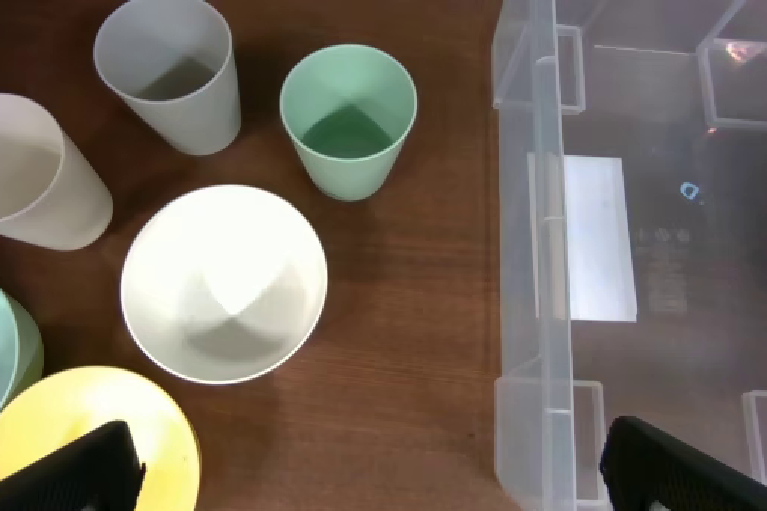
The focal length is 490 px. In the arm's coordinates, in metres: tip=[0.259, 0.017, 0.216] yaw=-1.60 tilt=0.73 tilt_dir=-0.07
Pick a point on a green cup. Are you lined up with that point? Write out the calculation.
Green cup: at (350, 100)
Where the gripper would land if lowered vertically: (358, 421)
Error right in the picture ≈ -0.011 m
Error up in the picture ≈ 0.209 m
Picture right, in the arm's axes = (cos(yaw), sin(yaw)) = (cos(-1.60), sin(-1.60)) = (-0.029, -1.000)
Picture up, in the arm's axes = (-sin(yaw), cos(yaw)) = (1.000, -0.029)
Move = error right × picture right + error up × picture up = -0.011 × (-0.029, -1.000) + 0.209 × (1.000, -0.029) = (0.209, 0.005) m
Goal = tip + move = (0.259, 0.017) + (0.209, 0.005) = (0.468, 0.022) m
Length of the move = √(0.209² + 0.005²) = 0.209 m
Lined up (within 0.02 m)? 0.209 ≥ 0.02, so no
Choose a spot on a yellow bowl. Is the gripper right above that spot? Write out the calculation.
Yellow bowl: at (89, 397)
Where the gripper would land if lowered vertically: (358, 421)
Error right in the picture ≈ -0.159 m
Error up in the picture ≈ 0.011 m
Picture right, in the arm's axes = (cos(yaw), sin(yaw)) = (cos(-1.60), sin(-1.60)) = (-0.029, -1.000)
Picture up, in the arm's axes = (-sin(yaw), cos(yaw)) = (1.000, -0.029)
Move = error right × picture right + error up × picture up = -0.159 × (-0.029, -1.000) + 0.011 × (1.000, -0.029) = (0.016, 0.159) m
Goal = tip + move = (0.259, 0.017) + (0.016, 0.159) = (0.275, 0.176) m
Length of the move = √(0.016² + 0.159²) = 0.160 m
Lined up (within 0.02 m)? 0.160 ≥ 0.02, so no
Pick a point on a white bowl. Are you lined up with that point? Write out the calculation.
White bowl: at (226, 270)
Where the gripper would land if lowered vertically: (358, 421)
Error right in the picture ≈ -0.092 m
Error up in the picture ≈ 0.097 m
Picture right, in the arm's axes = (cos(yaw), sin(yaw)) = (cos(-1.60), sin(-1.60)) = (-0.029, -1.000)
Picture up, in the arm's axes = (-sin(yaw), cos(yaw)) = (1.000, -0.029)
Move = error right × picture right + error up × picture up = -0.092 × (-0.029, -1.000) + 0.097 × (1.000, -0.029) = (0.100, 0.089) m
Goal = tip + move = (0.259, 0.017) + (0.100, 0.089) = (0.359, 0.106) m
Length of the move = √(0.100² + 0.089²) = 0.134 m
Lined up (within 0.02 m)? 0.134 ≥ 0.02, so no
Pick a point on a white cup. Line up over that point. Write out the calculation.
White cup: at (161, 45)
Where the gripper would land if lowered vertically: (358, 421)
Error right in the picture ≈ -0.135 m
Error up in the picture ≈ 0.235 m
Picture right, in the arm's axes = (cos(yaw), sin(yaw)) = (cos(-1.60), sin(-1.60)) = (-0.029, -1.000)
Picture up, in the arm's axes = (-sin(yaw), cos(yaw)) = (1.000, -0.029)
Move = error right × picture right + error up × picture up = -0.135 × (-0.029, -1.000) + 0.235 × (1.000, -0.029) = (0.239, 0.128) m
Goal = tip + move = (0.259, 0.017) + (0.239, 0.128) = (0.498, 0.145) m
Length of the move = √(0.239² + 0.128²) = 0.271 m
Lined up already (within 0.02 m)? 0.271 ≥ 0.02, so no
